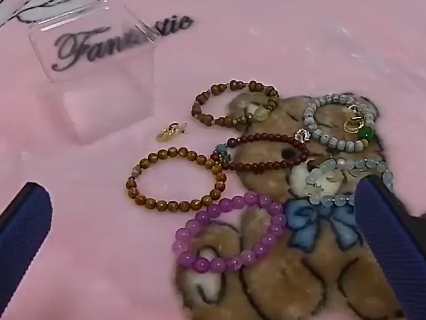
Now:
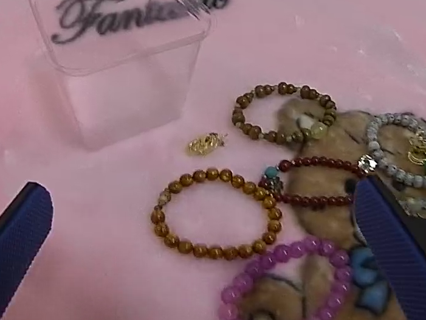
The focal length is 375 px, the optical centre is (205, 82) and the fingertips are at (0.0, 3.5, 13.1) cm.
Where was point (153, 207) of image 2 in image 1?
[128, 178]
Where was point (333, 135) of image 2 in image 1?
[275, 117]
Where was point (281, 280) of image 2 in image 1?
[224, 224]
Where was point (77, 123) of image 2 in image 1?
[74, 126]
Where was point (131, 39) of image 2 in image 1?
[114, 61]
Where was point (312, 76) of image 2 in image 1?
[261, 73]
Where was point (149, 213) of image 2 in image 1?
[125, 182]
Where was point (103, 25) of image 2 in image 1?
[92, 53]
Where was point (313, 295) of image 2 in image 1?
[250, 235]
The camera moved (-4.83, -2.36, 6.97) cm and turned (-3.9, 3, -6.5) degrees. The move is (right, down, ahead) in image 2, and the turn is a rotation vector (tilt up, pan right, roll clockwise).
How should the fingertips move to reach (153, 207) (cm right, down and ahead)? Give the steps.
Same point in image 1: (128, 178)
Lens distortion: small
With the camera's turn undone = (128, 178) rotated by (3.9, -3, 6.5) degrees = (100, 142)
Disparity in y = 142 - 207 = -65 px
Pixels from centre = 142 - 82 = 60 px
Depth = (focal length · move down - pixels from centre · move ahead) / disparity = (375 · (-2.36) - 60 · 6.97) / (-65) = (-885 - 418.2) / (-65) = -1303.2 / (-65) = 20.0 cm
Right of the camera ≈ -2.9 cm
Down from the camera ≈ 7.0 cm
Offset = (right, down, depth) - fingertips = (-2.9, 7.0, 20.0) - (0.0, 3.5, 13.1) = (-2.9, 3.5, 6.9) cm
Between the fingers? no
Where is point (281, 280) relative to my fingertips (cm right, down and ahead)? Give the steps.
Same point in image 1: (224, 224)
Lens distortion: too large to triangulate
Depth by eye ≈ 16.9 cm
Right of the camera ≈ 3.9 cm
Down from the camera ≈ 10.0 cm
Offset = (right, down, depth) - fingertips = (3.9, 10.0, 16.9) - (0.0, 3.5, 13.1) = (3.9, 6.5, 3.8) cm
Between the fingers? no
